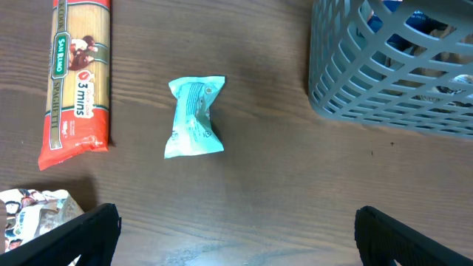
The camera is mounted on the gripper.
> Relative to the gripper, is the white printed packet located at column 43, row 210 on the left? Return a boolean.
true
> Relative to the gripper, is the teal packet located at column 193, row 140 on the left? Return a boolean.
true
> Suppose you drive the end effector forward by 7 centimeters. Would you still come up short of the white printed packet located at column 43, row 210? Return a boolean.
true
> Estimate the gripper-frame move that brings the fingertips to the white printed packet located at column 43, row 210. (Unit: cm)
left by 23.7 centimeters, then down by 13.9 centimeters, then forward by 14.7 centimeters
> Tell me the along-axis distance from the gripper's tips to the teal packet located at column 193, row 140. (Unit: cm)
21.1 centimeters
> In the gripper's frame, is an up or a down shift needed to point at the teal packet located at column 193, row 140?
down
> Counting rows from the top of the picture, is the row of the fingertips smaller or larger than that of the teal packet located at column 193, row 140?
larger
